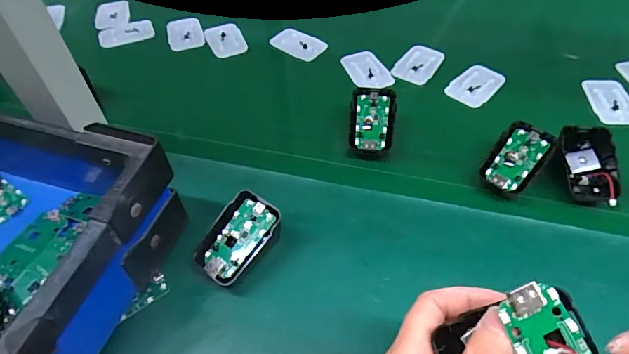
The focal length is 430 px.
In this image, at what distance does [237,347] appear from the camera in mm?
308

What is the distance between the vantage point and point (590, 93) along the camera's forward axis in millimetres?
479

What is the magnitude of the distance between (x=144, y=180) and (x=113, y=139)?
0.045m

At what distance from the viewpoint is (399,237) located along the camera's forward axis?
0.359 m

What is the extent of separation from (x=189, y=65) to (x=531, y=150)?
648mm

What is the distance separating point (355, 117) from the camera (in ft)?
1.408

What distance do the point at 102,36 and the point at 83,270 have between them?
0.428 metres

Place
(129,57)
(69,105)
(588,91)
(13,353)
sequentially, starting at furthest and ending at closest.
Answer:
(129,57) > (588,91) > (69,105) > (13,353)

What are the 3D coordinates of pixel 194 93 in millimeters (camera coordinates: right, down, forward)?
(-237, -165, 855)

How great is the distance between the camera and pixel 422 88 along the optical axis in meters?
0.495

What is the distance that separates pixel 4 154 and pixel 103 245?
0.206m

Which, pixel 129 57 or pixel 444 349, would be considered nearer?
pixel 444 349

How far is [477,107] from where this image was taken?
1.548 ft

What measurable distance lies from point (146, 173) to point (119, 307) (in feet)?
0.328

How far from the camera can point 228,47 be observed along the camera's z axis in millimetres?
557

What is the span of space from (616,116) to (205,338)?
0.459 m

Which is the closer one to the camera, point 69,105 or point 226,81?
point 69,105

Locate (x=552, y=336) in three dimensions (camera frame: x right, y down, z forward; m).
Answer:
(0.108, 0.073, 0.198)

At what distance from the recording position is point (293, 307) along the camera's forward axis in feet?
1.067

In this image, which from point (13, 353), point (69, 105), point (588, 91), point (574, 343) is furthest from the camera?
point (588, 91)

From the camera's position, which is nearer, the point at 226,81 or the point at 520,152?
the point at 520,152

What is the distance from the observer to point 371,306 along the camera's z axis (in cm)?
32.3

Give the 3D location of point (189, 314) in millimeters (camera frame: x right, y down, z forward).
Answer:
(-93, 103, 324)
